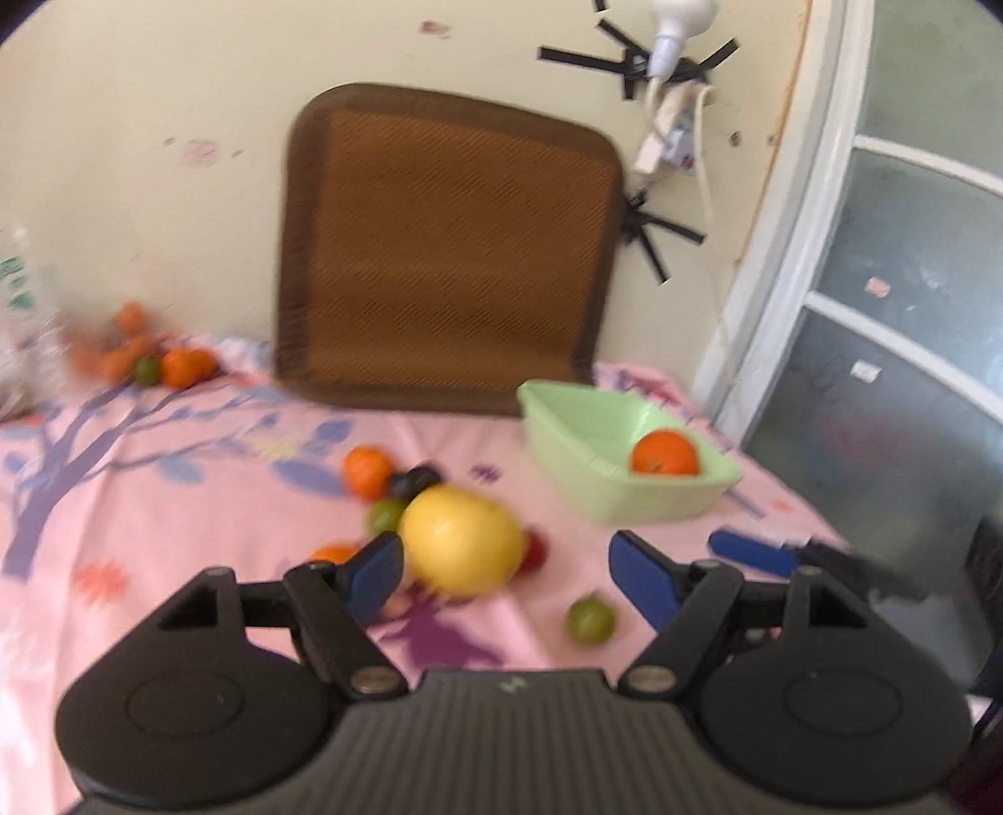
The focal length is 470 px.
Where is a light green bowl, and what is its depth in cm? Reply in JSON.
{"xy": [576, 459], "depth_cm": 33.3}
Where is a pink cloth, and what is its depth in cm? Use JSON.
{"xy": [130, 491], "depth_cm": 21.3}
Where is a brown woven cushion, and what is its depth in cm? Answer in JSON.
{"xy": [451, 236], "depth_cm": 45.1}
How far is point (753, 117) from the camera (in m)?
0.523
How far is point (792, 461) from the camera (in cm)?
60.5
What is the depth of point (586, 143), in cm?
44.8
